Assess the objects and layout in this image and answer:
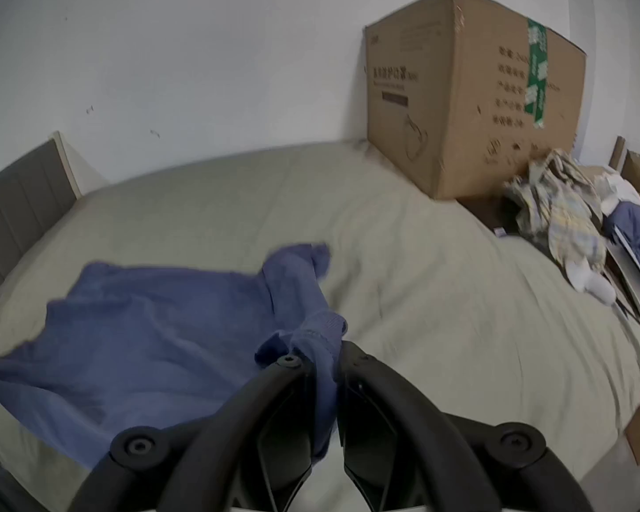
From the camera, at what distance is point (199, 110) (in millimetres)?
824

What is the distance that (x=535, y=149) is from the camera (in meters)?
0.462

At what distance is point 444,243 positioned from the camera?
42.1 cm

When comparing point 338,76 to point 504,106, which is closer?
point 504,106

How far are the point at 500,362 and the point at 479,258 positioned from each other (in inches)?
7.80

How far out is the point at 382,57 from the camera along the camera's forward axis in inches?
24.91

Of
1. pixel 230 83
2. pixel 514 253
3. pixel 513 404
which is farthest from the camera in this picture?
pixel 230 83

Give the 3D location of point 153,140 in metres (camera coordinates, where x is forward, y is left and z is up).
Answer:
(0.861, 0.735, 0.484)

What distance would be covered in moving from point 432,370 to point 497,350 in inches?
3.83

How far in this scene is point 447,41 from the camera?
1.065 ft

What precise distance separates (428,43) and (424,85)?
0.105m

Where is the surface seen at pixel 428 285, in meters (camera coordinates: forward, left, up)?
(0.349, -0.160, -0.046)

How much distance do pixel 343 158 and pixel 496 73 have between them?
21.35 inches

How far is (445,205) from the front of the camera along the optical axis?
0.524 metres

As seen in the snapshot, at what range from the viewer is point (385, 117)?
74.9cm

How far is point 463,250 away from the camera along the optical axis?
400 millimetres

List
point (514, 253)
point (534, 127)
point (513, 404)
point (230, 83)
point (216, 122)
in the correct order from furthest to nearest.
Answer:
1. point (216, 122)
2. point (230, 83)
3. point (534, 127)
4. point (514, 253)
5. point (513, 404)

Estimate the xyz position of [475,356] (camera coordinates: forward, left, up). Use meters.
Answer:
(0.256, -0.189, -0.127)

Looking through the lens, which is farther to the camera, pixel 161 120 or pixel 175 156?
pixel 175 156

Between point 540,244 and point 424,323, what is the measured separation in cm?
33.7

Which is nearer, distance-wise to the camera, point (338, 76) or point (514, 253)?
point (514, 253)

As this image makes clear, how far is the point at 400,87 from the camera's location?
58.4cm

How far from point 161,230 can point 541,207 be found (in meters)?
0.816
